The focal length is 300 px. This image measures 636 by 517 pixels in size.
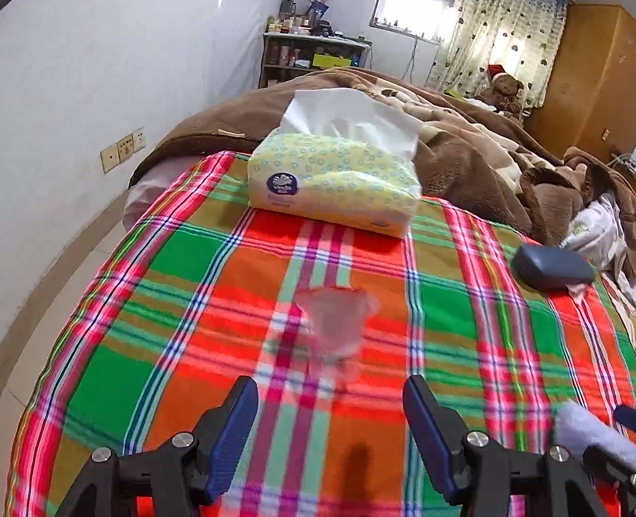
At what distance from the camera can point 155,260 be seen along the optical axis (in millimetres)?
184

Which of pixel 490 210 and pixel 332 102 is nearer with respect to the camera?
pixel 332 102

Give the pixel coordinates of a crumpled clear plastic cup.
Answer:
(334,325)

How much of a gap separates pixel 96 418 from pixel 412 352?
181mm

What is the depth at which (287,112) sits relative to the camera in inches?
9.41

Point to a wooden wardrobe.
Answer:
(596, 72)

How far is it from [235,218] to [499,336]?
22.3 centimetres

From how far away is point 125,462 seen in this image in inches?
2.23

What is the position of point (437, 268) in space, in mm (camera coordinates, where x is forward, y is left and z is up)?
(223, -95, -6)

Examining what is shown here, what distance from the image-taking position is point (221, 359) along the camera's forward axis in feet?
0.466

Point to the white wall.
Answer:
[47,111]

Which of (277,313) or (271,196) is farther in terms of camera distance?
(271,196)

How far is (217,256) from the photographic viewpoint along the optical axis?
7.78 inches

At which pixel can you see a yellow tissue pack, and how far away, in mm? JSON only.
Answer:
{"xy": [334, 181], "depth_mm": 219}

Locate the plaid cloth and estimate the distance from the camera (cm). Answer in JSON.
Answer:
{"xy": [182, 275], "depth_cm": 17.9}

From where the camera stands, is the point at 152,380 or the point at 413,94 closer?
the point at 152,380

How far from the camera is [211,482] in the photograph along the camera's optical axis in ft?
0.185

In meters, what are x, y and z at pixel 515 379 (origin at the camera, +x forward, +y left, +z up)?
(0.155, -0.134, -0.077)

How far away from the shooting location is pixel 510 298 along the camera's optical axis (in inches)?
8.30

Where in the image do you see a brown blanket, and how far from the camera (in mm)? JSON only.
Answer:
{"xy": [471, 150], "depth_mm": 430}

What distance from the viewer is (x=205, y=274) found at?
0.183m

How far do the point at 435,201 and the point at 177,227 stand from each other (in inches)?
10.39

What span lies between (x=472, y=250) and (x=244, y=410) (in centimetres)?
24.1
